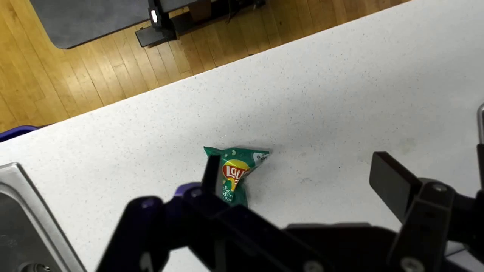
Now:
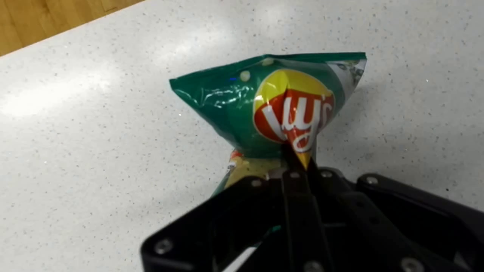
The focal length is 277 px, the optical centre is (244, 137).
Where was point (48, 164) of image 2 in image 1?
[123, 172]
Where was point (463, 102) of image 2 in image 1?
[342, 129]
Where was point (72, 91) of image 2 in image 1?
[137, 131]
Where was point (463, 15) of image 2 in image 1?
[341, 89]
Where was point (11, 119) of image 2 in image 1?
[98, 148]
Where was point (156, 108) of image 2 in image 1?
[188, 138]
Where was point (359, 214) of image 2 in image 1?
on the gripper
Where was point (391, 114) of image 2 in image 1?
[310, 136]
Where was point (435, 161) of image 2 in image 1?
[331, 157]
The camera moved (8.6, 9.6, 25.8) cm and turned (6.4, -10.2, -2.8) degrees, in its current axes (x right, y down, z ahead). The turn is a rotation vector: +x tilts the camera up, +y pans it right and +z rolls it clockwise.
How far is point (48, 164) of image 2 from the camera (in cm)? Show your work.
Match in image 1: (123, 172)
Lens distortion: small
With the camera's turn undone = (123, 172) rotated by (-6.4, 10.2, 2.8) degrees = (174, 196)
Parallax in x = 174 - 48 = 126 px
Pixels from centre = 174 - 244 = -70 px
Depth = (focal length · move right - pixels from centre · move ahead) / parallax = (277 · 8.6 - (-70) · 25.8) / 126 = (2382.2 - (-1806)) / 126 = 4188.2 / 126 = 33.2 cm
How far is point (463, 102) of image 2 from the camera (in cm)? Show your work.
Match in image 1: (342, 129)
Lens distortion: small
With the camera's turn undone = (342, 129) rotated by (-6.4, 10.2, 2.8) degrees = (402, 167)
Parallax in y = 167 - 102 = 65 px
Pixels from centre = 167 - 137 = 30 px
Depth = (focal length · move down - pixels from centre · move ahead) / parallax = (277 · 9.6 - 30 · 25.8) / 65 = (2659.2 - 774) / 65 = 1885.2 / 65 = 29.0 cm
